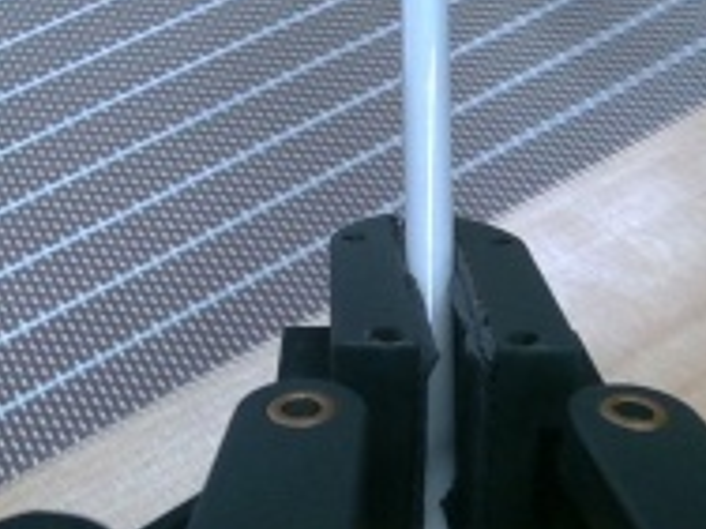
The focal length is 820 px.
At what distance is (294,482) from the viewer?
0.066 meters

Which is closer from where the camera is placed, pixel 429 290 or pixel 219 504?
pixel 219 504

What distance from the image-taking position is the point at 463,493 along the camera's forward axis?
0.286 ft

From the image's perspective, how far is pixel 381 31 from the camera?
0.603ft

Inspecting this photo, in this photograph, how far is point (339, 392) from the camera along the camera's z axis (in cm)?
7.9

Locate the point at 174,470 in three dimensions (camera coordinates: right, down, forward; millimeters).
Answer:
(-32, 37, 146)

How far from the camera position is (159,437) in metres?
0.148

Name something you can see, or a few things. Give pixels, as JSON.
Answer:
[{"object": "thin white stick", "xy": [429, 133]}]

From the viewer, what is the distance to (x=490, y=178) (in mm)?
169

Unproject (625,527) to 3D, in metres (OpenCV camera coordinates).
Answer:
(0.021, 0.021, 0.063)

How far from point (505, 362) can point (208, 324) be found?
0.087m

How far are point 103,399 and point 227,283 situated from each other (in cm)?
3.2

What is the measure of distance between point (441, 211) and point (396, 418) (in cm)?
2.7

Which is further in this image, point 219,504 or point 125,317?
point 125,317

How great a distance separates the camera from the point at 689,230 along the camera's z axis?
0.165 m

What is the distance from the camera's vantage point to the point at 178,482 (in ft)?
0.475

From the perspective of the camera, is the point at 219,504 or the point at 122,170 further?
the point at 122,170

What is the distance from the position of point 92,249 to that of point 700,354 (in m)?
0.120
